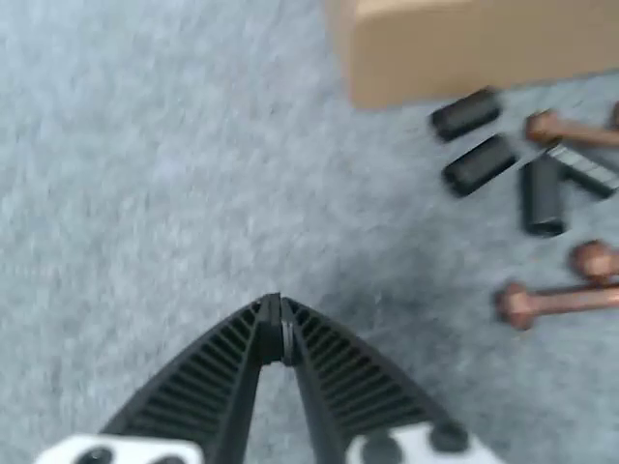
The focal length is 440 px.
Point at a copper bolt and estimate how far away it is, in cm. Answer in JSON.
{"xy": [518, 308], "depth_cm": 17.8}
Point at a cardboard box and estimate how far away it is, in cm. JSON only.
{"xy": [404, 50], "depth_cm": 20.8}
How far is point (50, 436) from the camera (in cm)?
18.1
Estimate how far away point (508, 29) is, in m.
0.203
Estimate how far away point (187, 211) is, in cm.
22.4
